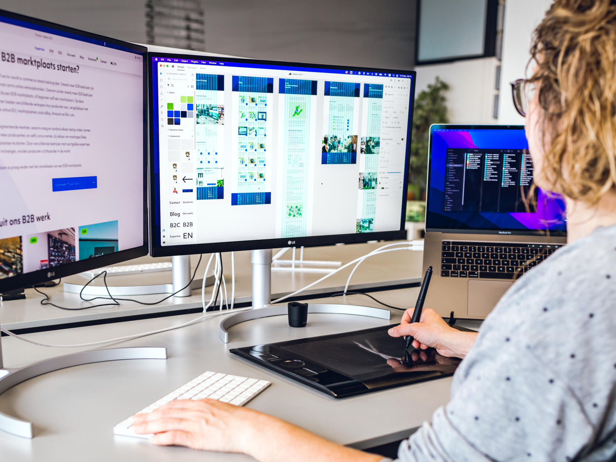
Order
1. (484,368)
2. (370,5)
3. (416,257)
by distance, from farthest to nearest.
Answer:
1. (370,5)
2. (416,257)
3. (484,368)

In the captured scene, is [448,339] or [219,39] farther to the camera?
[219,39]

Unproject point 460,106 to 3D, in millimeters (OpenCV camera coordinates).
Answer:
(1366, -1120, 5167)

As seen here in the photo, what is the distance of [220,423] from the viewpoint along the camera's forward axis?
28.1 inches

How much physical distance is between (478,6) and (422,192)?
1.68 m

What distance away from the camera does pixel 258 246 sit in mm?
1222

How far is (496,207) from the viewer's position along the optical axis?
141cm

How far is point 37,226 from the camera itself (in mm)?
848

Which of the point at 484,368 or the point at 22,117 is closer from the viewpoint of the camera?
the point at 484,368

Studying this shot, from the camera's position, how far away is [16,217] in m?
0.81

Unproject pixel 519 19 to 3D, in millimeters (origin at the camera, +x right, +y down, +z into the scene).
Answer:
(1456, -1453, 3964)

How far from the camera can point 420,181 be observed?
207 inches

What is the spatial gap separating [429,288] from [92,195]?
2.59ft

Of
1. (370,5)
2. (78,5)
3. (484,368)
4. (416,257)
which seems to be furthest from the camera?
(370,5)

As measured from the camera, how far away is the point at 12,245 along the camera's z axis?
2.64 ft

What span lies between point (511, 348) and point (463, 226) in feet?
3.03

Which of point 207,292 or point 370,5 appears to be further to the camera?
point 370,5

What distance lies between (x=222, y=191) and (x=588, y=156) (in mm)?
760

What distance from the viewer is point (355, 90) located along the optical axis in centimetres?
127

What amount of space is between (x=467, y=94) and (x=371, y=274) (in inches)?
152

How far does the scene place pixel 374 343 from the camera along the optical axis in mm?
1107

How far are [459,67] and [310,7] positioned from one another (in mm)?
1432

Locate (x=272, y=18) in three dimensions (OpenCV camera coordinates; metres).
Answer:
(-0.29, -1.72, 4.67)
